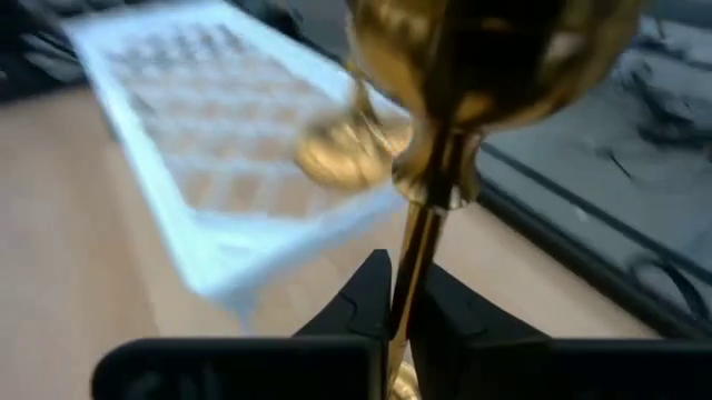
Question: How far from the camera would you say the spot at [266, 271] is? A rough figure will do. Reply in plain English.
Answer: Measured from the camera, the spot at [266, 271] is 15 centimeters away.

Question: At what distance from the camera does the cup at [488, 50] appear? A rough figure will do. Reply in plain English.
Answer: Relative to the camera, the cup at [488, 50] sits at a depth of 5 centimeters.

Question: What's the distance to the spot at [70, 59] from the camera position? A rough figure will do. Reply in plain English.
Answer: From where the picture was taken, the spot at [70, 59] is about 58 centimeters away.

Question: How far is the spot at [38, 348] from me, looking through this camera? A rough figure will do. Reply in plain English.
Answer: The z-distance from the camera to the spot at [38, 348] is 27 centimeters.

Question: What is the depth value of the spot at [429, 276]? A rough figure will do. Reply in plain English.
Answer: From where the picture was taken, the spot at [429, 276] is about 8 centimeters away.

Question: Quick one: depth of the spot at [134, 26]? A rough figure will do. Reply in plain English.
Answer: From the lens, the spot at [134, 26] is about 34 centimeters away.

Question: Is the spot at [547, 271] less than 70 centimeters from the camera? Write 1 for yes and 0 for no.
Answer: 1

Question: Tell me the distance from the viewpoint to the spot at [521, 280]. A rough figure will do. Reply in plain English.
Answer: The depth of the spot at [521, 280] is 30 centimeters.

